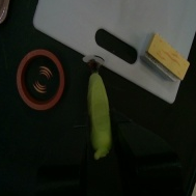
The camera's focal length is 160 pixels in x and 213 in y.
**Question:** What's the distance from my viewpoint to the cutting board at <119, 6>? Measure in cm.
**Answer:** Depth: 26.4 cm.

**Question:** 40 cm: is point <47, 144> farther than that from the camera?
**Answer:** nope

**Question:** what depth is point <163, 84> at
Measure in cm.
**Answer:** Approximately 29.7 cm.

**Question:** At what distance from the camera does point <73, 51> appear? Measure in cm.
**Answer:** About 25.9 cm from the camera.

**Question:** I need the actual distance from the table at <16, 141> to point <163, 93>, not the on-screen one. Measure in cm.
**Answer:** Around 26.1 cm.

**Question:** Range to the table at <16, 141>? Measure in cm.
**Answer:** I'd say 25.9 cm.

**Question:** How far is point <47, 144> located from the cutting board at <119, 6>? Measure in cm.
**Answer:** About 20.7 cm apart.

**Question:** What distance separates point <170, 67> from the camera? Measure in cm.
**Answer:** Roughly 25.8 cm from the viewpoint.

